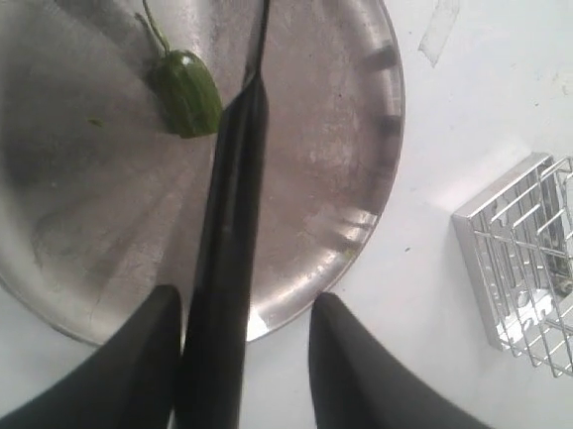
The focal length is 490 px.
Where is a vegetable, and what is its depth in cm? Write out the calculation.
Location: (179, 78)
Endpoints: (149, 80), (198, 57)
Apparent span = √((198 − 149)² + (80 − 57)²) = 54 px
Actual span ≈ 3.0 cm
Distance from the camera = focal length × actual span ÷ apparent span = 490 × 3.0 ÷ 54 = 27.2 cm
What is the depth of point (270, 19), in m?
0.287
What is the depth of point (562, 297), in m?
0.446
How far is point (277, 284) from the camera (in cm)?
32.4
